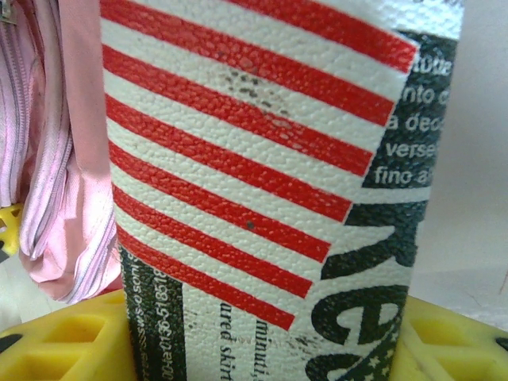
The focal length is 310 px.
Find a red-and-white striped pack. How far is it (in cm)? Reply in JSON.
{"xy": [254, 159], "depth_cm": 5.0}
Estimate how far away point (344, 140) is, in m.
0.047
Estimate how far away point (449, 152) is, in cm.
12.8
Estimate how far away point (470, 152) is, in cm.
12.4
